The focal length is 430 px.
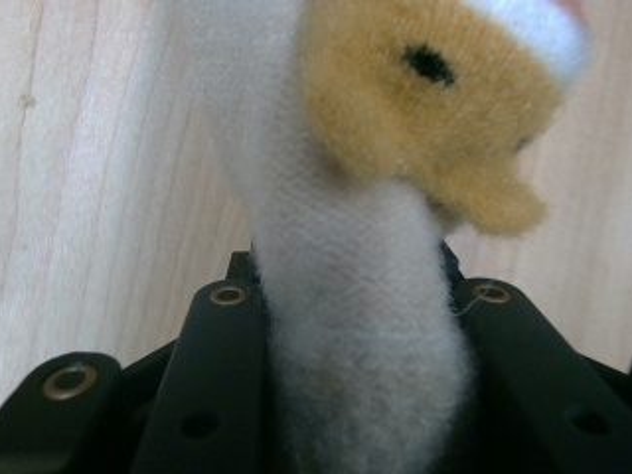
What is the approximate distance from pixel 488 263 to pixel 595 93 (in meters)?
0.07

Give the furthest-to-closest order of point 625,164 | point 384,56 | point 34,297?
point 625,164, point 34,297, point 384,56

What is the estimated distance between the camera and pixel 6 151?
0.11 metres

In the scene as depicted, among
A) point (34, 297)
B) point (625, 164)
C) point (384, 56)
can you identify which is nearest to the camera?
point (384, 56)

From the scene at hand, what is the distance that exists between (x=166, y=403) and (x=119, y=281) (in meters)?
0.07

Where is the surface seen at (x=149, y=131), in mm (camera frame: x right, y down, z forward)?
(-48, -30, 121)

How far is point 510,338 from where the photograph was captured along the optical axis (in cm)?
6.9

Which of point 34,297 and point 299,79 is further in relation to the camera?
point 34,297

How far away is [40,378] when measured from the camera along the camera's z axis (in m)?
0.06

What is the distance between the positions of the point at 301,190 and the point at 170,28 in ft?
0.29

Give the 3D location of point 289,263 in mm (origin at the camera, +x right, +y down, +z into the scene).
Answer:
(-5, 5, 74)

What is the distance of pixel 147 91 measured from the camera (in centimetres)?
12.3

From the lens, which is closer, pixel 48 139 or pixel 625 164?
pixel 48 139

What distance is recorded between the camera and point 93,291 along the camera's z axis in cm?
11.3

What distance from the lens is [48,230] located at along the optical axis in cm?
11.3

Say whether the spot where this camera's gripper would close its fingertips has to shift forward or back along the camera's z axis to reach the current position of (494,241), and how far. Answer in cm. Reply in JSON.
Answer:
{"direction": "forward", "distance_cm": 2.2}

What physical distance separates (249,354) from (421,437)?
29 millimetres

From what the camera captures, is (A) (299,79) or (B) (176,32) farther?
(B) (176,32)

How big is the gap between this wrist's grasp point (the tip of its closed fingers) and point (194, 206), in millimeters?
43

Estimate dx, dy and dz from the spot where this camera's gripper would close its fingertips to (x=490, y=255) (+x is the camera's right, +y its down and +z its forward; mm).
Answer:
(47, 4, 21)

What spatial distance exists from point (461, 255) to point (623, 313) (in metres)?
0.06

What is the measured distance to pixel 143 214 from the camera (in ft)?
0.39

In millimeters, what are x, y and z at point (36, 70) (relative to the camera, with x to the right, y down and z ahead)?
(-79, -47, 118)

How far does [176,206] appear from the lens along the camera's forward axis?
120 mm

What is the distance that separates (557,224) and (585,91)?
48 mm

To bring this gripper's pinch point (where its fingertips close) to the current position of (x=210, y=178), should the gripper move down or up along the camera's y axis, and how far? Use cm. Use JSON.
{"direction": "up", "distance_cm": 1.9}

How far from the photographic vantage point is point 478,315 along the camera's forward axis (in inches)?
2.97
